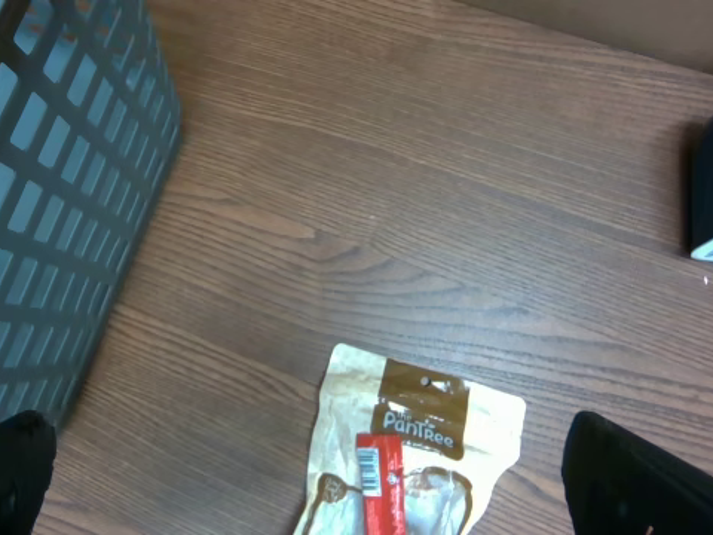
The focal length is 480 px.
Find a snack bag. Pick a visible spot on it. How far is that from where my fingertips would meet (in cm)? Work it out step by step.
Where the fingertips would meet: at (296, 439), depth ≈ 9.5 cm
Snack bag: at (415, 437), depth ≈ 35.6 cm
Forward = object depth - fingertip depth = 35.6 - 9.5 = 26.1 cm
Right of the fingertips ≈ 8.5 cm
Down from the fingertips ≈ 9.1 cm
Total distance = √(forward² + right² + down²) = √(26.1² + 8.5² + 9.1²) = 28.9 cm
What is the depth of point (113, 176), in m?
0.32
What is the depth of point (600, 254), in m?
0.40
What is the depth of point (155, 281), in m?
0.42
